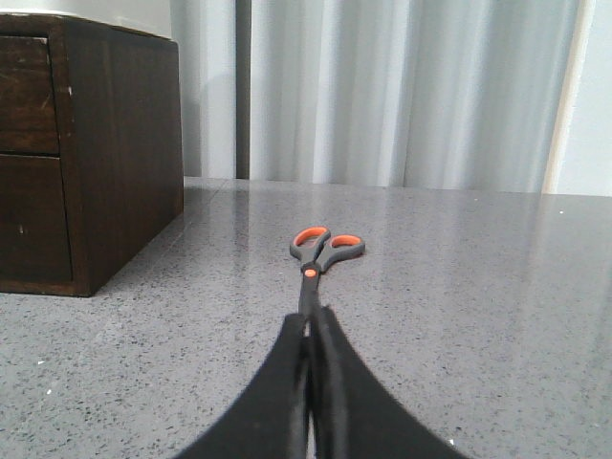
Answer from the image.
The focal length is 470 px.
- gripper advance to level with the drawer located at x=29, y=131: 23.6cm
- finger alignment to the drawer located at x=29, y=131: 19.8cm left, 1.1cm up
